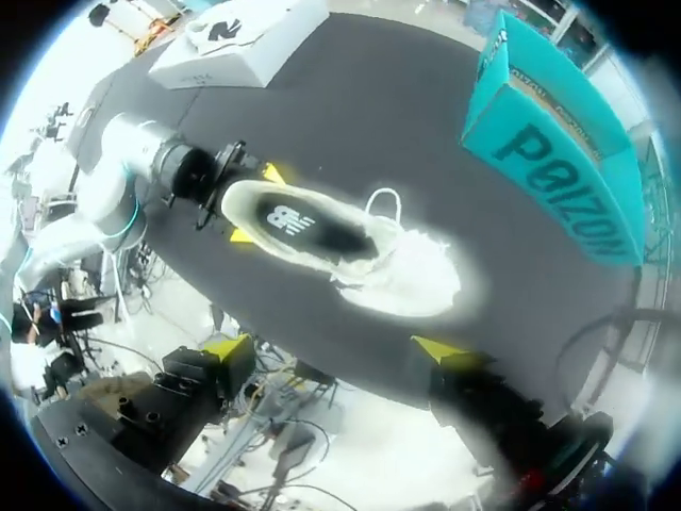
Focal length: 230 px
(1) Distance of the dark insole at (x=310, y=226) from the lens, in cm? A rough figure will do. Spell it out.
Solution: Twenty-nine centimetres
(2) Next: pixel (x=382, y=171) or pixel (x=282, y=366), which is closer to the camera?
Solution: Pixel (x=382, y=171)
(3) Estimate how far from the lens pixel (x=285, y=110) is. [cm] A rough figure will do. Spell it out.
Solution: Thirty-one centimetres
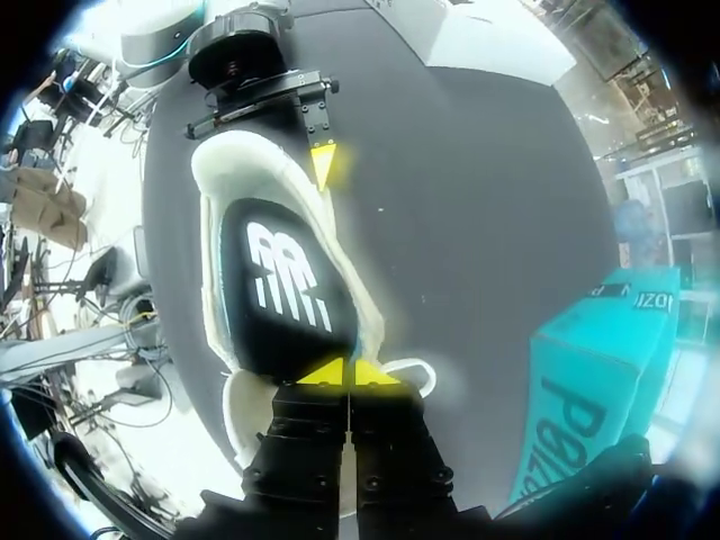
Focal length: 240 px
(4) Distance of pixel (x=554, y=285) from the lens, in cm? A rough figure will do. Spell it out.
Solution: Twenty-one centimetres
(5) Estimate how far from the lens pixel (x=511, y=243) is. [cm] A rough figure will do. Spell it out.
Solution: Twenty-one centimetres
